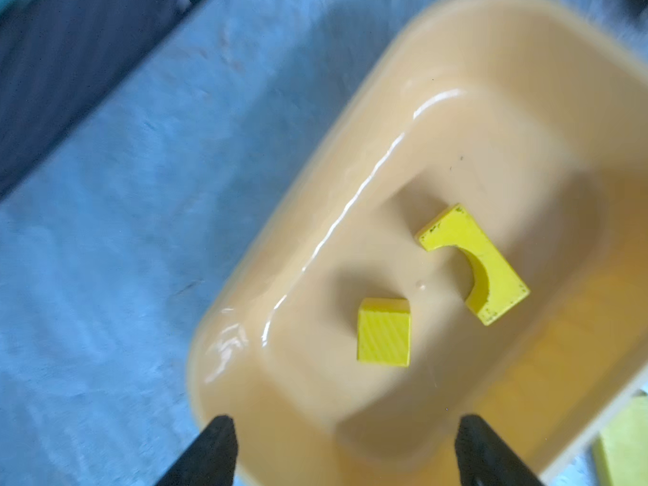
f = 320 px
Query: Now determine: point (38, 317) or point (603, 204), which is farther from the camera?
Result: point (38, 317)
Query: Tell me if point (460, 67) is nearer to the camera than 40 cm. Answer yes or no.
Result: yes
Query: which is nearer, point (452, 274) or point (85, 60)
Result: point (452, 274)
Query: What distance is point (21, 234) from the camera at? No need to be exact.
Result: ~27 cm
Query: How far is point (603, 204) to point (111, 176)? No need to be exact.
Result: ~33 cm
